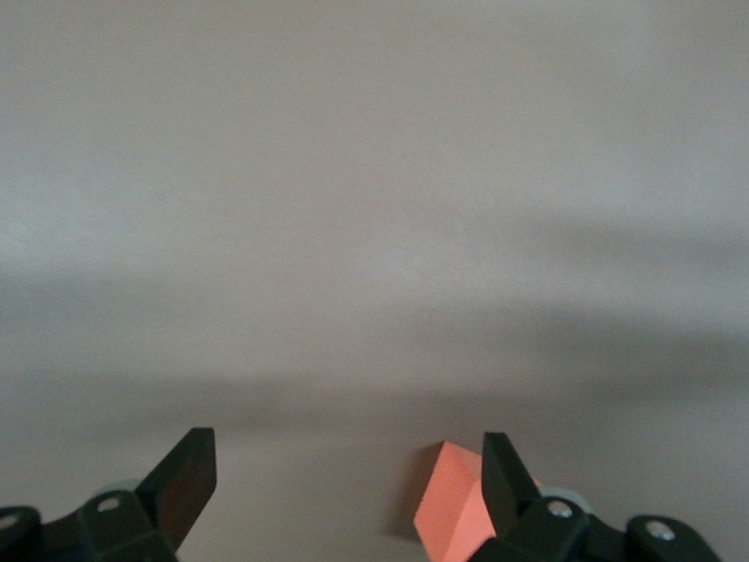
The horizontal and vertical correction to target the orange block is 5.2 cm to the right and 7.9 cm down.
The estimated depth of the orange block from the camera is 25.2 cm.
